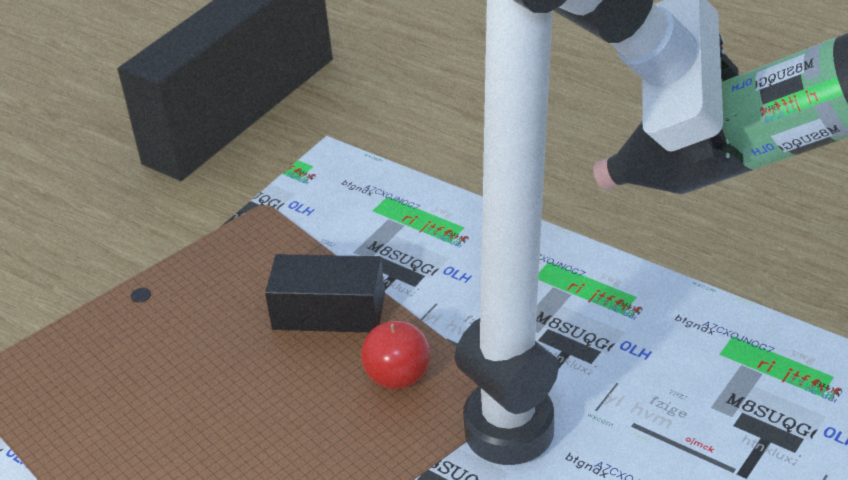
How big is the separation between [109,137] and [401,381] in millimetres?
1950

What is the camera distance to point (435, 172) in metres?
3.004

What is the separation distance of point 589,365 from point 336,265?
0.279 metres

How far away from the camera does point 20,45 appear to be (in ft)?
11.440

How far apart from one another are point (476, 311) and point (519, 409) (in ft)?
0.736

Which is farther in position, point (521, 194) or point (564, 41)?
point (564, 41)

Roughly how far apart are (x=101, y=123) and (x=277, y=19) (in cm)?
47.4

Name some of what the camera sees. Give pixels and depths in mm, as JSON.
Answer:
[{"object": "box", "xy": [325, 293], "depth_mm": 1446}]

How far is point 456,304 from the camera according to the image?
150.3 cm

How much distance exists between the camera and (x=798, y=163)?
294.6cm

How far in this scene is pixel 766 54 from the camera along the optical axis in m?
3.246

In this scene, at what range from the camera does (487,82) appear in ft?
3.615

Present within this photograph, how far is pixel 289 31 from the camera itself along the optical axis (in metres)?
3.165

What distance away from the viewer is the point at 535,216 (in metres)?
1.172

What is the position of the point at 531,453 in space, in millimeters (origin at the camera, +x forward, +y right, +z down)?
(1324, 100, 198)

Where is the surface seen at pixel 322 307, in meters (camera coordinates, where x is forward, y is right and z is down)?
(1.459, -0.104, 0.069)

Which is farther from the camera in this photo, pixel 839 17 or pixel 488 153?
pixel 839 17
